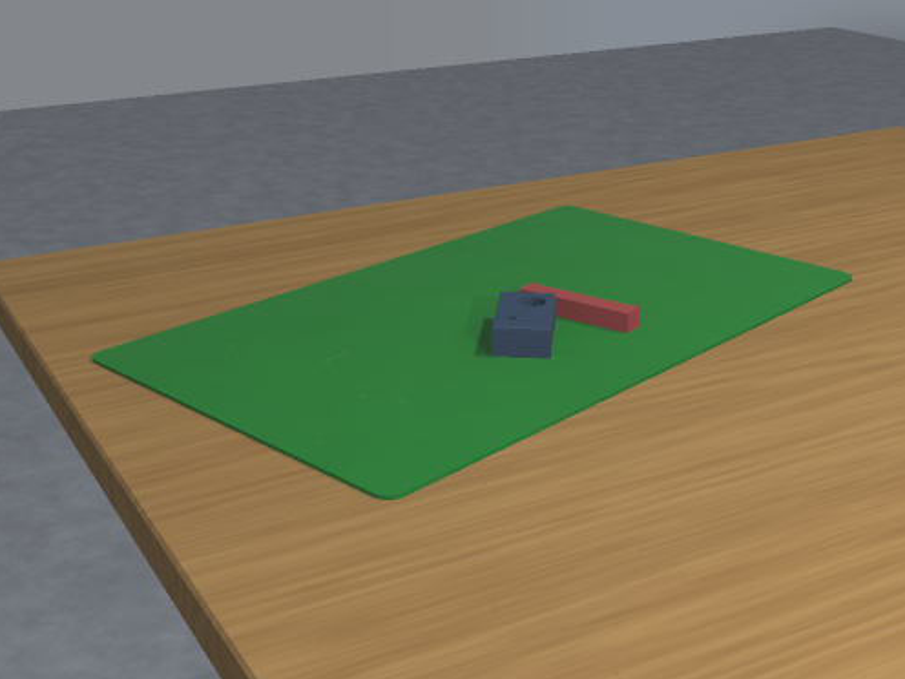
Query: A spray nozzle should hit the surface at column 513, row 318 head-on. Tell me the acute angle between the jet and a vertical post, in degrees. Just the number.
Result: 1
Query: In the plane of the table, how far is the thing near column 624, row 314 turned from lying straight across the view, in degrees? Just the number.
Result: 36
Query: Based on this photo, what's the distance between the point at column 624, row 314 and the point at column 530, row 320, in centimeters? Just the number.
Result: 7.0
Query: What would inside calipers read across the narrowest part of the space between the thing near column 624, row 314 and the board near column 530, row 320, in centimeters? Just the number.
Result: 0.8
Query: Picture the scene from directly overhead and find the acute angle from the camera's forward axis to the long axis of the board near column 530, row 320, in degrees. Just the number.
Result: 7
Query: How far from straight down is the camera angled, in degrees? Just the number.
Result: 68
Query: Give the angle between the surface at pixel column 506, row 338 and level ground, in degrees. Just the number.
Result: 90
